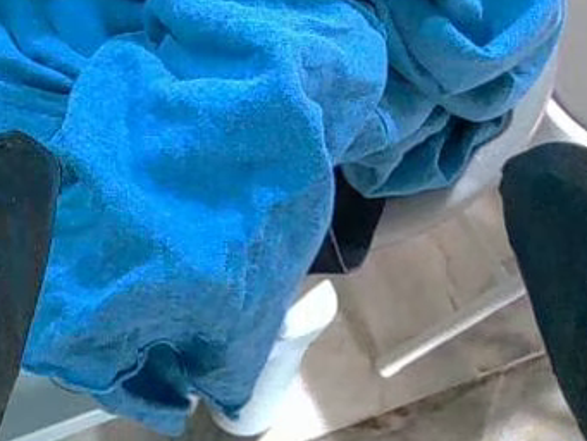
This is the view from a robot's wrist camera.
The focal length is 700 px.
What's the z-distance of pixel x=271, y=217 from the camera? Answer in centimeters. Roughly 15.3 centimeters.
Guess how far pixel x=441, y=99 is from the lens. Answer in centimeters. Roughly 20.9 centimeters.
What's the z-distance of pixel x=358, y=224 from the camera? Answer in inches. Roughly 9.3 inches.
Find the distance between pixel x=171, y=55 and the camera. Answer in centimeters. Roughly 15.8 centimeters.
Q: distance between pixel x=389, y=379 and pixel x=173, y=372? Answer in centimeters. Roughly 71.9 centimeters.
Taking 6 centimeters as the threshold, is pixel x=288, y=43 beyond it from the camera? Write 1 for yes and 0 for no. 1
